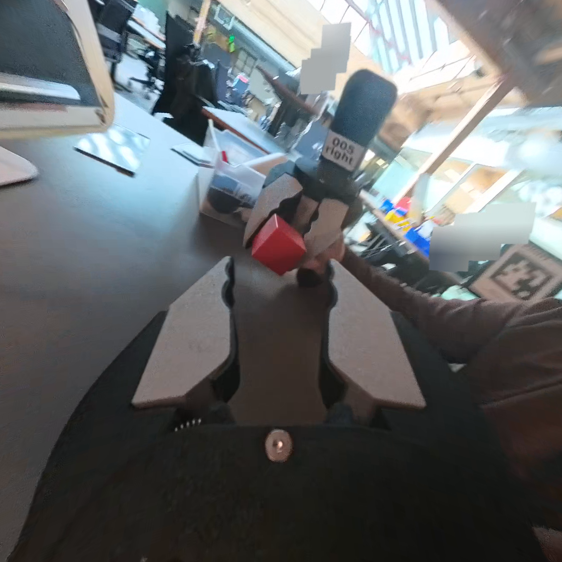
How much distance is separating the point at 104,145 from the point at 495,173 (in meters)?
6.259

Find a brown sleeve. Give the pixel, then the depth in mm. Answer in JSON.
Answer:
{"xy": [455, 319], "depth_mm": 386}

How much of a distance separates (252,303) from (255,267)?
3.19 inches

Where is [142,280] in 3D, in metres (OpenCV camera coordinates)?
(-0.133, -0.001, 0.227)

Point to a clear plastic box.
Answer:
(231, 182)

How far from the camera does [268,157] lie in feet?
1.548

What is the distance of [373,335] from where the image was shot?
0.082 m

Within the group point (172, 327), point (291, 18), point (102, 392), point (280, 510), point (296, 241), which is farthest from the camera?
point (291, 18)

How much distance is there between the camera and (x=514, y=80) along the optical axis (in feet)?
10.533

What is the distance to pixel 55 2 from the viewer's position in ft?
0.601

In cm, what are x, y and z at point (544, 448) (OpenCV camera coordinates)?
(30.2, 19.2, 27.0)

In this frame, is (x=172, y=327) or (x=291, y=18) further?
(x=291, y=18)

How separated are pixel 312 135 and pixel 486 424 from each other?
16.867 ft

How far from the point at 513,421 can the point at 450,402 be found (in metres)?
0.371

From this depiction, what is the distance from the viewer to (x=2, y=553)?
0.310ft

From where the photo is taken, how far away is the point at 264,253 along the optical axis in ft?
0.488

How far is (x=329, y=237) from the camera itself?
18.6 centimetres

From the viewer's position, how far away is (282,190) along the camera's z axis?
0.204 m

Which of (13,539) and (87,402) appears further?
(13,539)
